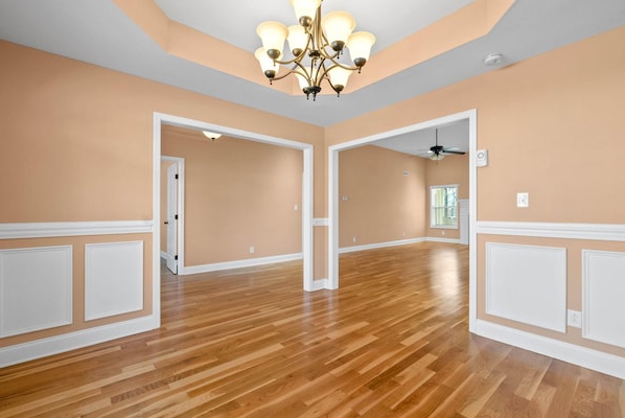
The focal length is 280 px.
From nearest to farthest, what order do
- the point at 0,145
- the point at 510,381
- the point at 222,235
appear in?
the point at 510,381
the point at 0,145
the point at 222,235

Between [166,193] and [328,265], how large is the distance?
4.31m

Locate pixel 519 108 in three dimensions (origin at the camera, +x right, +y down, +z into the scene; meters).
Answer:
(1.89, -0.92, 2.47)

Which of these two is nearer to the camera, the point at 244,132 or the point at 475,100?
the point at 475,100

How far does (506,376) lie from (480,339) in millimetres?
626

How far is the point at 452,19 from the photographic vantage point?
2293 millimetres

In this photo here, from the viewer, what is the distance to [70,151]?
8.39 ft

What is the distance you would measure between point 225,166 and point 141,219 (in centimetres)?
296

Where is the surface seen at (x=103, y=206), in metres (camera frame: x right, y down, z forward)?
(-2.00, -0.03, 2.72)

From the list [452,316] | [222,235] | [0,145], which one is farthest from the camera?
[222,235]

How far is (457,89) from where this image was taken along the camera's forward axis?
113 inches

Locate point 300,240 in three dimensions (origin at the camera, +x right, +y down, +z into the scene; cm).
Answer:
(-29, 80, 697)

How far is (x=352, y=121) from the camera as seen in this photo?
4082 mm

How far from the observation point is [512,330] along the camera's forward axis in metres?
2.51

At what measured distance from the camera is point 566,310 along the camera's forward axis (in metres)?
2.23

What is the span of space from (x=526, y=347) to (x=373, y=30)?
10.4 feet

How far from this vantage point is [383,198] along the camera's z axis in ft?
28.6

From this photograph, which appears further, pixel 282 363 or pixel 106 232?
pixel 106 232

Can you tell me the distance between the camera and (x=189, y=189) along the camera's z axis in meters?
5.27

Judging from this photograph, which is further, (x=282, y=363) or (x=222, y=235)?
(x=222, y=235)

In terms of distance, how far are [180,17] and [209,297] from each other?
3270 mm

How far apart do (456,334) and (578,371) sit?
877 millimetres

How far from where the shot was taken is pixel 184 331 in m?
2.84
